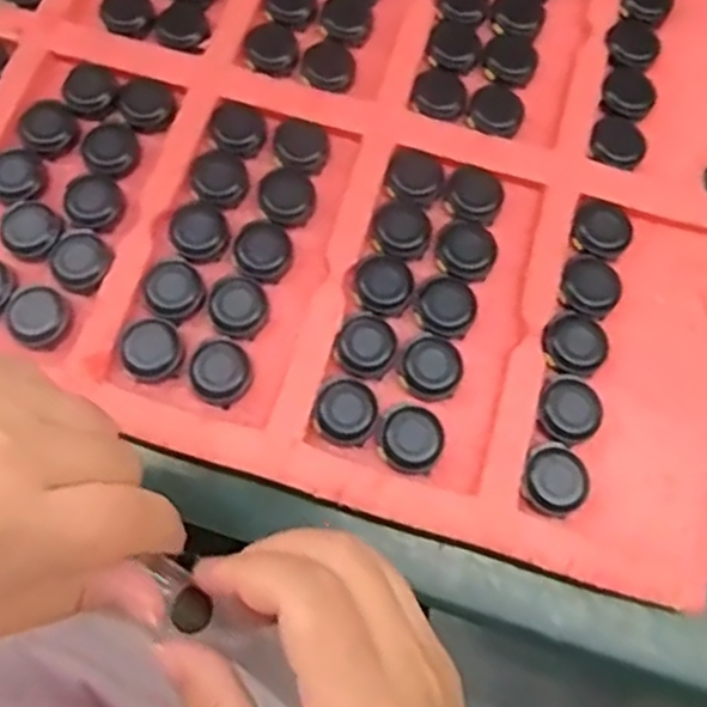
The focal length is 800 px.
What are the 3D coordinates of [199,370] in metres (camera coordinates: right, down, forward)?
(-0.072, 0.006, 0.374)

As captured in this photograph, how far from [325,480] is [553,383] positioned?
0.373ft

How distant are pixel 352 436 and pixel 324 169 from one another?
0.138 meters

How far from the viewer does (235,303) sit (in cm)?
38.2

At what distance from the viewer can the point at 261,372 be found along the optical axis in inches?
15.11

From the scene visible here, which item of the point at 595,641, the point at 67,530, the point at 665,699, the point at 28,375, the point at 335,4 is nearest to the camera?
the point at 67,530

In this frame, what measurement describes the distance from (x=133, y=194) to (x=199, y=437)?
129 mm

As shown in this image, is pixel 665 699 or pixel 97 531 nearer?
pixel 97 531

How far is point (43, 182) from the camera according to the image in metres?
0.398

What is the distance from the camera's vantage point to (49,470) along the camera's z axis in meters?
0.223

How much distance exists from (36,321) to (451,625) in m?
0.848

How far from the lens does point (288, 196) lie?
1.306ft

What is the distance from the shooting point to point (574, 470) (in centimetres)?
36.7

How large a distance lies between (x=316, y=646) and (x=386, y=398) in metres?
0.162

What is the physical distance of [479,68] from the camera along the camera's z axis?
0.425 m

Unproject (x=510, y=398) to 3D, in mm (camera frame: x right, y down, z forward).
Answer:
(73, 19, 378)

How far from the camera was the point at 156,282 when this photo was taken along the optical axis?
384 millimetres

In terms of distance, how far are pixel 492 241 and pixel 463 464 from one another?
0.110 m

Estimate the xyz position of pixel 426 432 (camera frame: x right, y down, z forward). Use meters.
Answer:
(0.033, 0.034, 0.372)

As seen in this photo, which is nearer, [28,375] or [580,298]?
[28,375]

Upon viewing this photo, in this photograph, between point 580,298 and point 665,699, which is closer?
point 580,298

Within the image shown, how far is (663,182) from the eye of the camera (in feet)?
1.343

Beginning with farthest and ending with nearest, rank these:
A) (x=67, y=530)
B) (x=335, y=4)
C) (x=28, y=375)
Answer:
(x=335, y=4)
(x=28, y=375)
(x=67, y=530)
